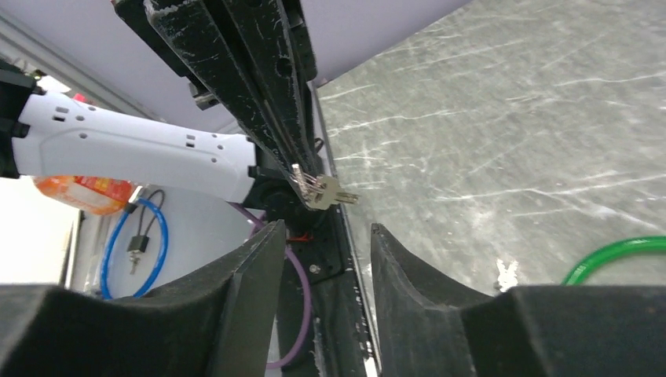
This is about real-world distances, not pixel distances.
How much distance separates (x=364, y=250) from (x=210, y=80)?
326 mm

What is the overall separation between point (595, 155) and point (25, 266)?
238.9 cm

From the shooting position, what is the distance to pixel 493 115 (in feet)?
1.440

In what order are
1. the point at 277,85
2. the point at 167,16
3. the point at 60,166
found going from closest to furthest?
the point at 167,16 < the point at 277,85 < the point at 60,166

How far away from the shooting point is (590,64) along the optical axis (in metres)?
0.409

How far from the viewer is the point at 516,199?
0.378 m

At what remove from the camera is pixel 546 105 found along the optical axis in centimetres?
41.2

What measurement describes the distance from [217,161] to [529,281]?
0.336m

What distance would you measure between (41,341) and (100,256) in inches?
32.74

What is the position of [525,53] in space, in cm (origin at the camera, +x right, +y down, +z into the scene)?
(25.2, -18.0, 45.7)

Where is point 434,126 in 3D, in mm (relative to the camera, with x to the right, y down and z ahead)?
(133, -84, 472)

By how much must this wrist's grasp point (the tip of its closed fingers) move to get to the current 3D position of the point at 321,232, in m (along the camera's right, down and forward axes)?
(-0.018, 0.043, 0.319)

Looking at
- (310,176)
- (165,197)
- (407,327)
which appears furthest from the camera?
(165,197)

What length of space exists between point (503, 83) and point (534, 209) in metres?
0.185

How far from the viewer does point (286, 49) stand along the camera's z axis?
0.496ft

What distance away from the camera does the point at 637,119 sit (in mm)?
357

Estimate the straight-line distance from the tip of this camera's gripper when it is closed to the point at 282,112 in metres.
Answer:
0.062

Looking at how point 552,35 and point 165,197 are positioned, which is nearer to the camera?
point 552,35

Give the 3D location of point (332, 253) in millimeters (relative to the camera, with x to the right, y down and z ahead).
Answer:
(-8, 87, 446)

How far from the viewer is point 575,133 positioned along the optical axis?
0.380m

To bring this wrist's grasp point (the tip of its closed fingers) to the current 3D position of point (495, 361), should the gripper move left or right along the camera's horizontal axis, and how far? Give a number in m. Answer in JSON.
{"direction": "right", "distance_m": 0.024}

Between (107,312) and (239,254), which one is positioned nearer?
(107,312)

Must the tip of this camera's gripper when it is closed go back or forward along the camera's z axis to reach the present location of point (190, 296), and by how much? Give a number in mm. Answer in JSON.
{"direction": "back", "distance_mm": 81}

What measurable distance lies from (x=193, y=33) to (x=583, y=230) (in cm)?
37.6

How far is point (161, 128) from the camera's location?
0.335 meters

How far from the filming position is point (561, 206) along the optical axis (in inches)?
13.90

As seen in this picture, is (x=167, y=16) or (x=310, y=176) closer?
(x=167, y=16)
